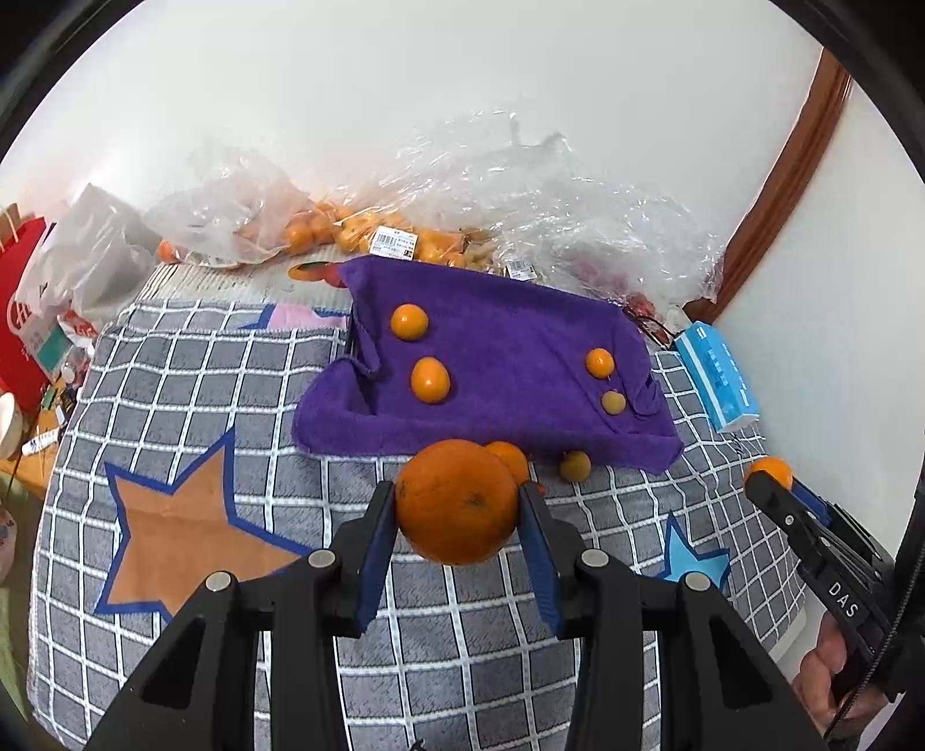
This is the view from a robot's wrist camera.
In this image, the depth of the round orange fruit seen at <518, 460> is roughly 25.2cm.
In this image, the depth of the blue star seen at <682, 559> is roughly 27.4cm.
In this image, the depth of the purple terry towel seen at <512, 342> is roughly 37.5cm.
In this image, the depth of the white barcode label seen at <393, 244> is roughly 39.0cm.
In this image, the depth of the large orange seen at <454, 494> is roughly 10.1cm.
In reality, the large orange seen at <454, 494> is 3.8cm wide.
